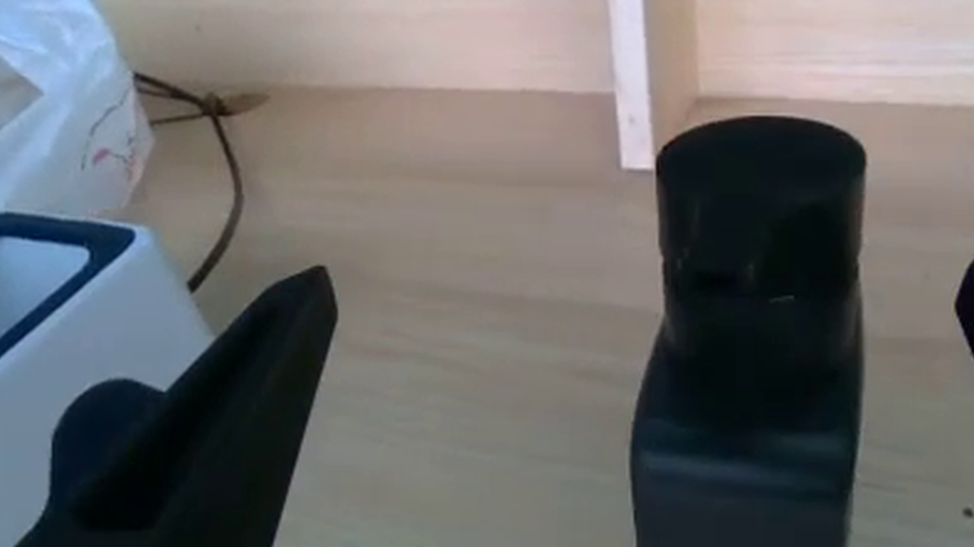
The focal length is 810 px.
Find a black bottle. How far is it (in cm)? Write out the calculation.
Location: (748, 412)
Endpoints: (636, 415), (857, 432)
Size in the image = √((857 - 636)² + (432 - 415)²) = 222 px
Physical size ≈ 3.5 cm
Depth = focal length · physical size / size in the image = 810 · 3.5 / 222 = 12.8 cm
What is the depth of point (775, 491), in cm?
12.5
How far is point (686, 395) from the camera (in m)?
0.133
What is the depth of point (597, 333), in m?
0.320
